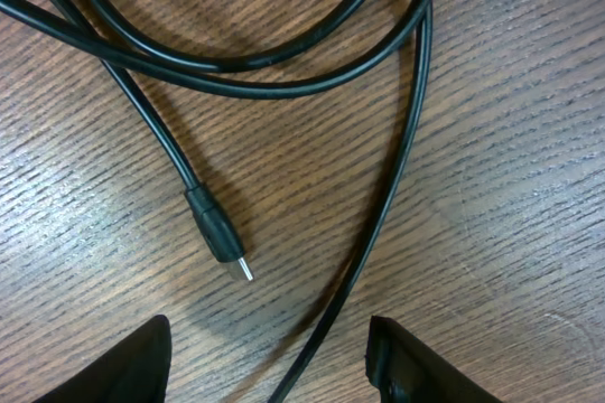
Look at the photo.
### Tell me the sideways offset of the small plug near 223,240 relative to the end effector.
left by 0.013 metres

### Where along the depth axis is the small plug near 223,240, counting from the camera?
approximately 0.095 metres

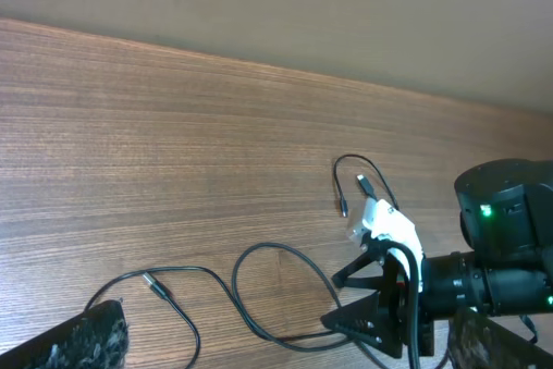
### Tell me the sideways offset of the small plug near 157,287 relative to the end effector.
left by 0.130 metres

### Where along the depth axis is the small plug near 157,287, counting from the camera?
approximately 0.340 metres

